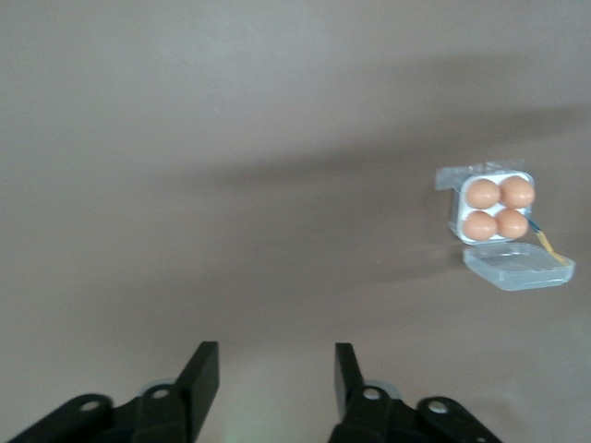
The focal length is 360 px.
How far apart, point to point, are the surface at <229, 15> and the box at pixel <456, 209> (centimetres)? 38.2 cm
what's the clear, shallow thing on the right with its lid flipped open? it's a small clear plastic carton.
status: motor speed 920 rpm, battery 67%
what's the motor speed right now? 920 rpm
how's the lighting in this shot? dim, with soft shadows
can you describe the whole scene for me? a clear plastic carton holding four brown eggs sits open on the right side of a plain greyish surface, with a thin blue and tan stick beside it. two black gripper fingers poke in from the bottom edge, and the rest of the surface is empty apart from soft shadows.
